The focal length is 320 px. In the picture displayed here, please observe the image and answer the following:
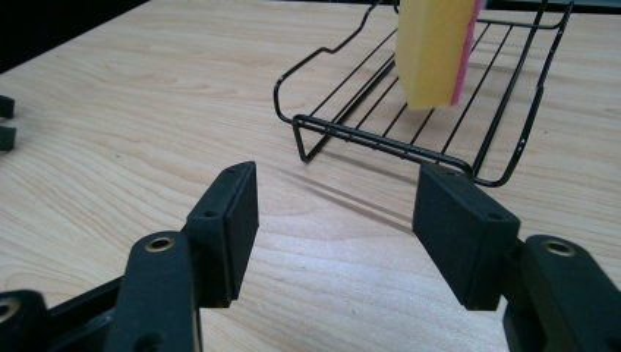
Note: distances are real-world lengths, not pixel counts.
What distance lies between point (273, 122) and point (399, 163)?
0.374 ft

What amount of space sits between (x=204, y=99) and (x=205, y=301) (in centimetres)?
27.7

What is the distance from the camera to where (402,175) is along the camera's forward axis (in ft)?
0.697

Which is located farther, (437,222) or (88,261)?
(88,261)

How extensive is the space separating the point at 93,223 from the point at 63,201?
0.045 meters

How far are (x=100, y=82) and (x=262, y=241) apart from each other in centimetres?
33.1

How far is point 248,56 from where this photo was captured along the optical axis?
1.216 feet

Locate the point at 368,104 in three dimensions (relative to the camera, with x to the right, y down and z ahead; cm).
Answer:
(5.1, -6.2, 27.3)

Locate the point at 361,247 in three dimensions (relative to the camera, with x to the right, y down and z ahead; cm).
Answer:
(2.9, 4.0, 18.0)

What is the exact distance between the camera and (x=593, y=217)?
0.566 feet

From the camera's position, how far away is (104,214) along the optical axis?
22.7cm

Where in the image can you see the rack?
(410, 144)

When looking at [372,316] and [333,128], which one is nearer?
[372,316]

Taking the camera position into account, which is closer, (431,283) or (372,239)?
(431,283)

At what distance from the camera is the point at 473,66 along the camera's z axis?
0.290 metres

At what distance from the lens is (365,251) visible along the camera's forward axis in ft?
0.584

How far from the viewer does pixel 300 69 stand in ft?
1.086

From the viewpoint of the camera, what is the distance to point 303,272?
175 millimetres
